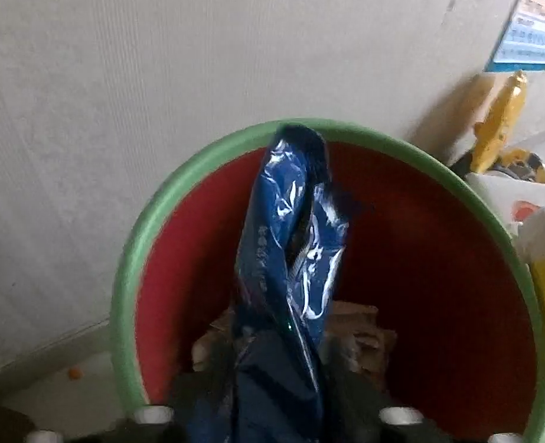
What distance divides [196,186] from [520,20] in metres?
0.67

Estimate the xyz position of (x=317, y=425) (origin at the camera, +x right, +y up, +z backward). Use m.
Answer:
(0.011, -0.050, -0.080)

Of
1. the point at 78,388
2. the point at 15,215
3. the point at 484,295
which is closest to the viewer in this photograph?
the point at 484,295

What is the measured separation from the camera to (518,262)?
0.19 m

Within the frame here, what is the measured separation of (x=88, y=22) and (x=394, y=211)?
0.27 meters

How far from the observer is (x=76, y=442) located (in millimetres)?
63

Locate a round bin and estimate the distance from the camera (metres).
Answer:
(126, 274), 0.156 metres

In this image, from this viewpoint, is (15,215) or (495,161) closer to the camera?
(15,215)

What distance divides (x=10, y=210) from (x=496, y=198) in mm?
441

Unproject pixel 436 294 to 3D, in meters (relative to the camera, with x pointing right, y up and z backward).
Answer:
(0.124, -0.053, -0.252)

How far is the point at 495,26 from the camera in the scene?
0.46 meters

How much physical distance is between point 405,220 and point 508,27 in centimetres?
53.4

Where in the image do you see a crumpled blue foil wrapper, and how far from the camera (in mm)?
[289,245], 108 mm

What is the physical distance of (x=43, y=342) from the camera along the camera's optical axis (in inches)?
18.14

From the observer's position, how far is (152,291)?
0.593ft

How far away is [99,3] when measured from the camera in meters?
0.21

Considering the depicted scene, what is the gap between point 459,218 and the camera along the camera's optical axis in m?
0.22

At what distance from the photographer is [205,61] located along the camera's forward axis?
301 millimetres

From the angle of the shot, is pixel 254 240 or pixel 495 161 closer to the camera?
pixel 254 240
